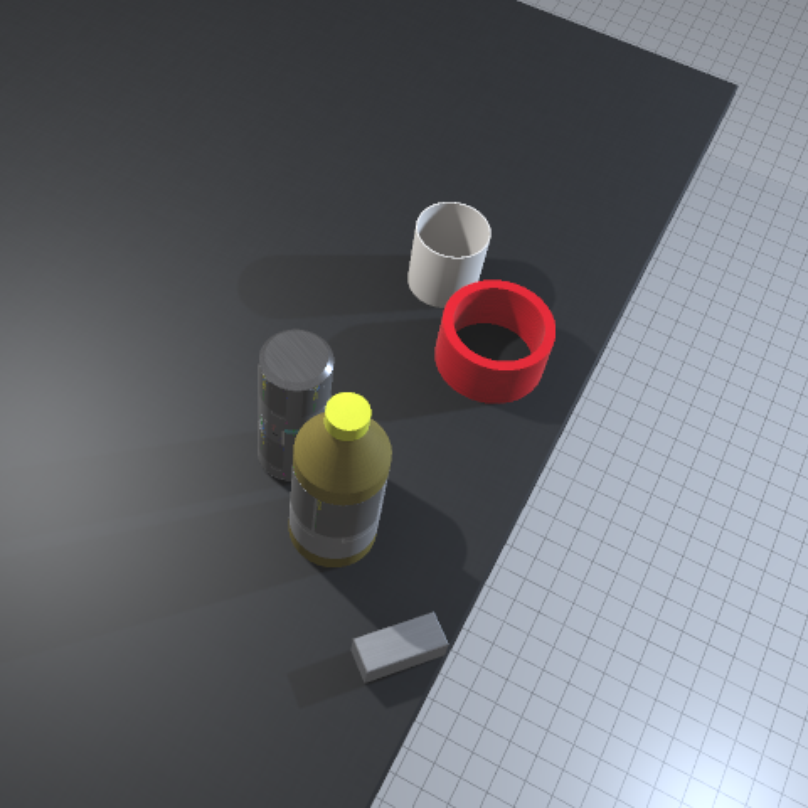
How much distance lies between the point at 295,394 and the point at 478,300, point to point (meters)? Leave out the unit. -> 0.245
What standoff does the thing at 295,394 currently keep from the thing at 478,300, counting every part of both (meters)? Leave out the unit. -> 0.123
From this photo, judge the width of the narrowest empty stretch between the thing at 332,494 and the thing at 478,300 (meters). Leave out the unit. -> 0.133
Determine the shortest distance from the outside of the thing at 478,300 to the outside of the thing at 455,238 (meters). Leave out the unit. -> 0.013
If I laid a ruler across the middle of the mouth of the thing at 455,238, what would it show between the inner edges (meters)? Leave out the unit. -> 0.061
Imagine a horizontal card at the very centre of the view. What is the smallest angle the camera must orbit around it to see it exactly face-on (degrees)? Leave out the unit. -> 34
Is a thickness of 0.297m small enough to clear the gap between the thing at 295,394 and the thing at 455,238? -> Nope
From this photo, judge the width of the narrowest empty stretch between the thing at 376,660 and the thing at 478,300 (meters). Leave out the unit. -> 0.205
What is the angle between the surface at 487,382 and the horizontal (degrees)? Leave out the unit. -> 90
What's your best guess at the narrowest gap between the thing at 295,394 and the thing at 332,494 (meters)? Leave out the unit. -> 0.012
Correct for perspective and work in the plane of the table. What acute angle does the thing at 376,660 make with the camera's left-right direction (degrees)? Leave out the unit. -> 23
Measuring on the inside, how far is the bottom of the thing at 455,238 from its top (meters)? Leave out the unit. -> 0.065
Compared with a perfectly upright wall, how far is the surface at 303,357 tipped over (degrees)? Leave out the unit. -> 90
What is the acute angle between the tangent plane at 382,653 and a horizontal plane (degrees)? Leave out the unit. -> 0
